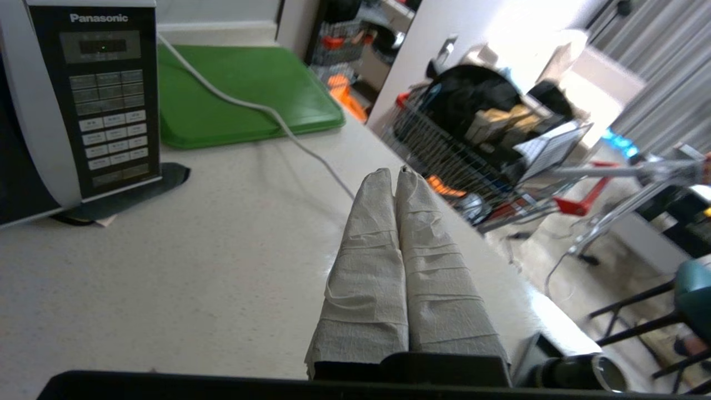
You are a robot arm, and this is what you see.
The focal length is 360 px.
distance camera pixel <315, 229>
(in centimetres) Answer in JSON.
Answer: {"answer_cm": 61.1}
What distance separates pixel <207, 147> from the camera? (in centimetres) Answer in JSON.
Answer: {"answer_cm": 64.1}
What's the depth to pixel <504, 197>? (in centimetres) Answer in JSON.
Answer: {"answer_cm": 112.1}
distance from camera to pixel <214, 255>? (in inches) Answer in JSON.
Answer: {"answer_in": 20.3}
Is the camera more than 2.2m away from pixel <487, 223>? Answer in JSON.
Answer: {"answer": false}
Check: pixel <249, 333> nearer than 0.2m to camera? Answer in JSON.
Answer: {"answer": false}
